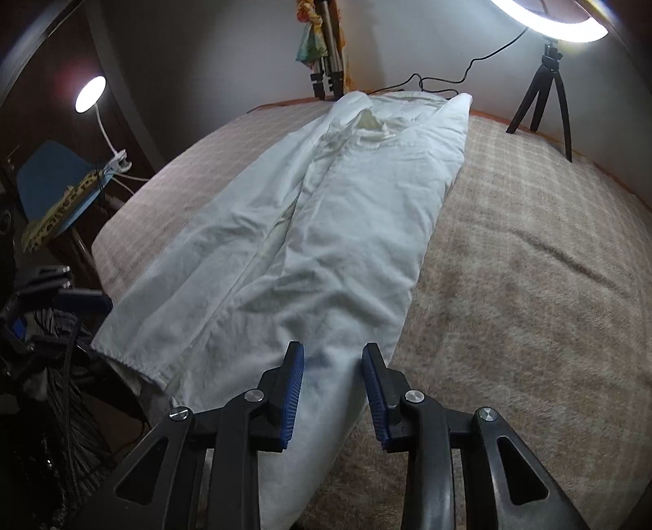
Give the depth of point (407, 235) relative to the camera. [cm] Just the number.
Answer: 16
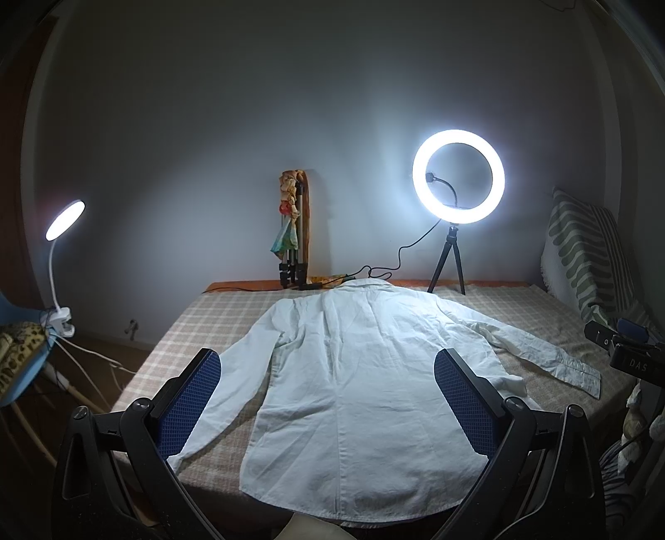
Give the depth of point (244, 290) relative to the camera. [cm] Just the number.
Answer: 71
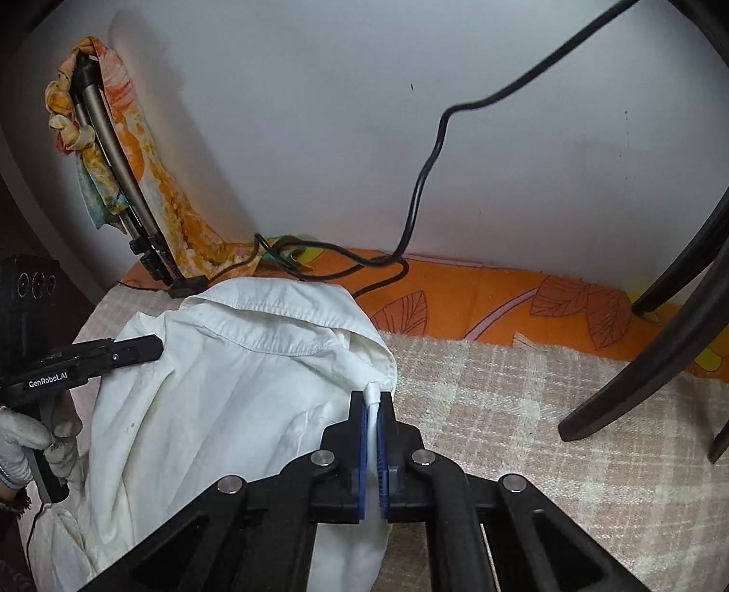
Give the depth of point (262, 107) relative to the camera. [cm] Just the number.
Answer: 16
